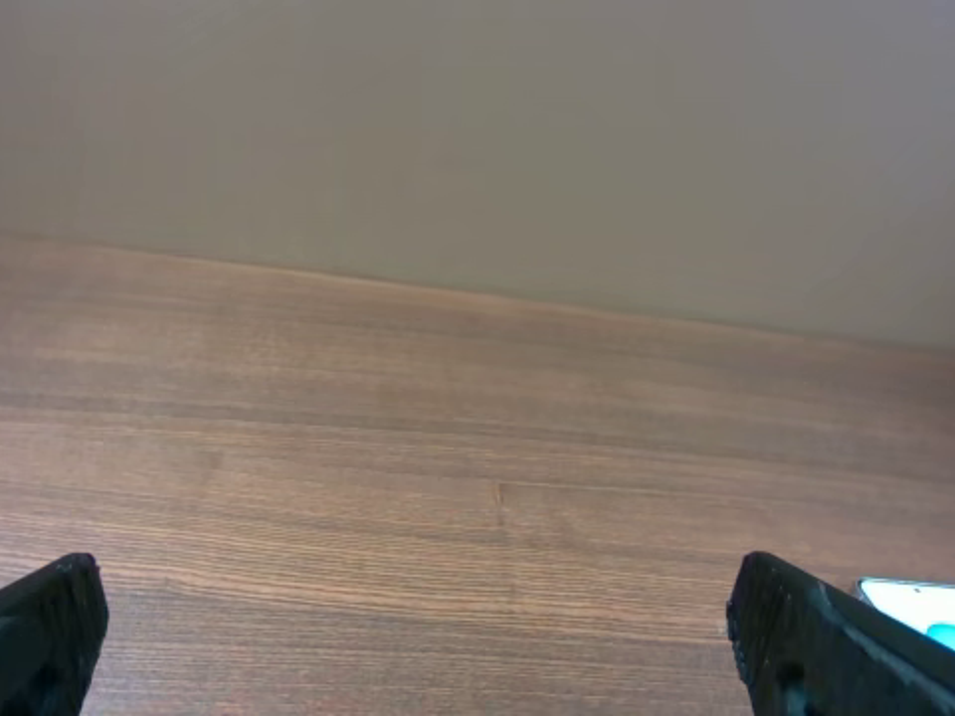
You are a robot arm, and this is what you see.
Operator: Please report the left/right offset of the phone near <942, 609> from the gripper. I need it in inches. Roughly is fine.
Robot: 11 in to the right, roughly.
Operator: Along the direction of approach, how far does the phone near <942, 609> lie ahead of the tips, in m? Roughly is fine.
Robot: The phone near <942, 609>: 0.18 m.
